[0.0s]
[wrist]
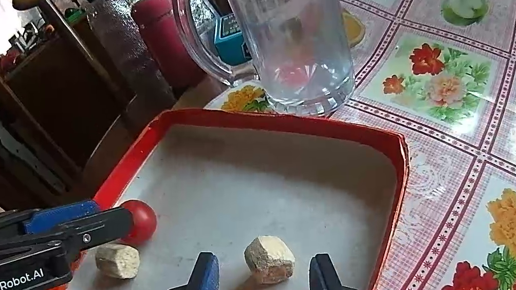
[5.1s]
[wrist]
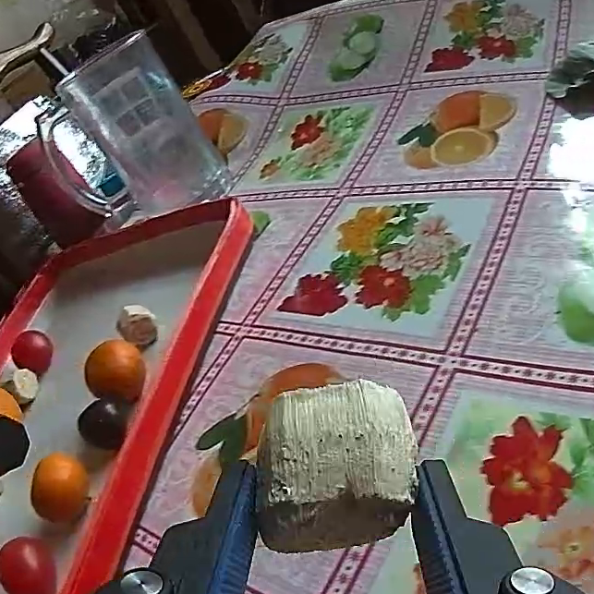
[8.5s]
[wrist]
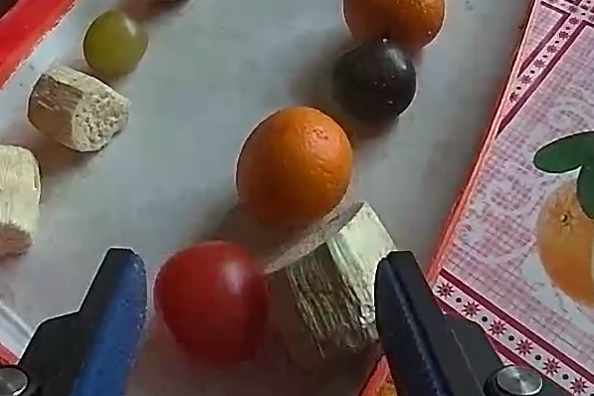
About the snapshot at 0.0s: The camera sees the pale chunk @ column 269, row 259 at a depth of 15.7 centimetres.
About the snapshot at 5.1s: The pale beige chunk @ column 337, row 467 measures 3.1 centimetres across.
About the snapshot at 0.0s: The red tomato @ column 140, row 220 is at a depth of 20.6 centimetres.
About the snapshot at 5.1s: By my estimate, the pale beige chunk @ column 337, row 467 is 10.4 centimetres from the camera.
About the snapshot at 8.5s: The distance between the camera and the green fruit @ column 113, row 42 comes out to 24.3 centimetres.
